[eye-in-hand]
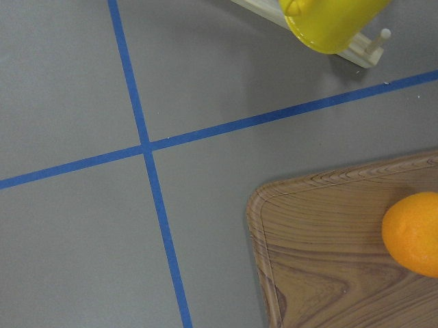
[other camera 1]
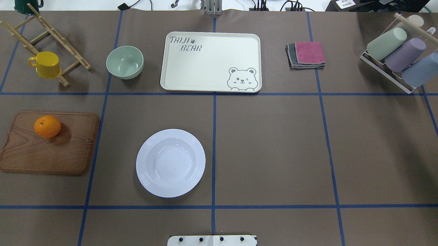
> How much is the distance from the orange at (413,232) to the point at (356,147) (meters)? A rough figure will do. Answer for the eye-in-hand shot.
~0.10m
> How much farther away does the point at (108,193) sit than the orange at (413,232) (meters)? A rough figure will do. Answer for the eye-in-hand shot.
0.09m farther.
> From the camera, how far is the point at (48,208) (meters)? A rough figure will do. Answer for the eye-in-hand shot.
It's 0.36m away.
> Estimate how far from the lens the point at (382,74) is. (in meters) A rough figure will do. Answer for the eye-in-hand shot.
Roughly 0.34m.
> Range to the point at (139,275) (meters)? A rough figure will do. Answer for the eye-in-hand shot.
Looks like 0.35m.
